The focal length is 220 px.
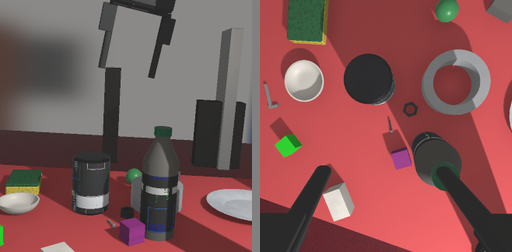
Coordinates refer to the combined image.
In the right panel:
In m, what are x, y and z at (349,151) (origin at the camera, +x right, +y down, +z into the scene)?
(-0.075, 0.052, 0.446)

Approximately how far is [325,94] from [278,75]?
110 millimetres

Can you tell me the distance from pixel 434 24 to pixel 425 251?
44.6 cm

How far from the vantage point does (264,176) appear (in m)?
0.466

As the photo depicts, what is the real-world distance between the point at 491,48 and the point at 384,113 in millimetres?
229

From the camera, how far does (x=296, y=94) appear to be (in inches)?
17.06

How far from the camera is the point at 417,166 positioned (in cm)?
29.8

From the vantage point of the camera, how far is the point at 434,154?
278 millimetres

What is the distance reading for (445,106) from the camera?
37.6 cm

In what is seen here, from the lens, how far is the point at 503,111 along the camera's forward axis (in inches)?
16.35

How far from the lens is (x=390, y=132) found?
1.430ft

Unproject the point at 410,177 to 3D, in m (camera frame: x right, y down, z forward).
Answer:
(0.049, 0.103, 0.440)

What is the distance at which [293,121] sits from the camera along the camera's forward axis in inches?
17.74

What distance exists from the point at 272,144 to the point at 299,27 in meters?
0.245

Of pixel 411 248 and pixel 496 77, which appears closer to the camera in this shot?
pixel 496 77
